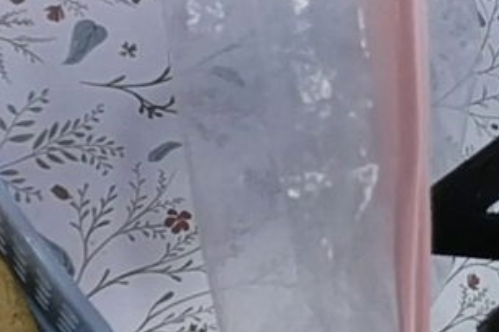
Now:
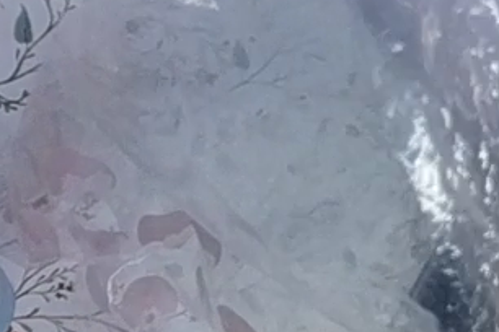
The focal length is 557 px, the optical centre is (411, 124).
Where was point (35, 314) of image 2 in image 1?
out of view
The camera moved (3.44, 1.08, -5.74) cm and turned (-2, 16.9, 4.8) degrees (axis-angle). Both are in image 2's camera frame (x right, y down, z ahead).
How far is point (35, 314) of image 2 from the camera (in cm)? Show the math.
Match in image 1: out of view, so can't triangulate
Depth by eye ~ 24.5 cm
